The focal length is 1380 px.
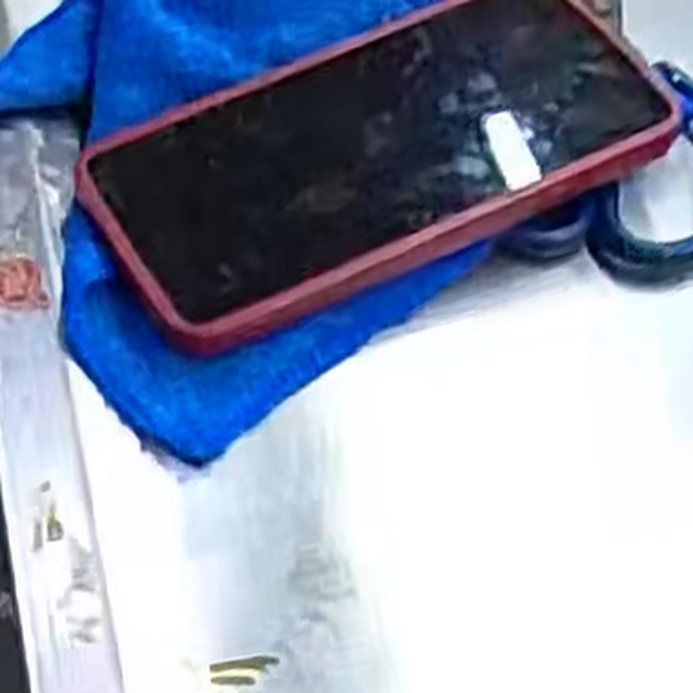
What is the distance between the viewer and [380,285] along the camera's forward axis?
398 mm

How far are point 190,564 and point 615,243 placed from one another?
16.7cm

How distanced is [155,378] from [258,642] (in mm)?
80

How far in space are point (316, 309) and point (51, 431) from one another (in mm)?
81

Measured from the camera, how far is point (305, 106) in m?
0.410

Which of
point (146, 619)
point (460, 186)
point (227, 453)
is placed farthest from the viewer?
point (460, 186)

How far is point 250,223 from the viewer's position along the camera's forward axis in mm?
387

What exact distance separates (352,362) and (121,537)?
88 mm

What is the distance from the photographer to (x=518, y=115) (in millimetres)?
425

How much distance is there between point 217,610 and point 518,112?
0.180 meters

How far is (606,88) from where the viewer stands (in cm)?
44.1

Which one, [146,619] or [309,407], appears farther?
[309,407]

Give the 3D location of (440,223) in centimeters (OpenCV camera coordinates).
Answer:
(2.6, -3.4, 39.8)

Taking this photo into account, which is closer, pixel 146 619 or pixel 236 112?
pixel 146 619

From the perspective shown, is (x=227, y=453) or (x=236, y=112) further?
(x=236, y=112)

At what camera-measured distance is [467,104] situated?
422 millimetres

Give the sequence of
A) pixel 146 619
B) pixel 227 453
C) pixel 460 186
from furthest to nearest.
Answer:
pixel 460 186, pixel 227 453, pixel 146 619

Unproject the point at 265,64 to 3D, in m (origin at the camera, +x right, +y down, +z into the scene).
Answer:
(-0.026, -0.087, 0.444)

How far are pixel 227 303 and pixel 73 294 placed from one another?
46 millimetres

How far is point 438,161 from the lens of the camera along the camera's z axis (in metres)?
0.410

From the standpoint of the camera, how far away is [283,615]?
343mm

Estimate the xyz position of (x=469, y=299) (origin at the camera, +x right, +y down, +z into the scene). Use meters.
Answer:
(0.035, -0.013, 0.413)

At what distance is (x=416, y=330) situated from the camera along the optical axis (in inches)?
15.99
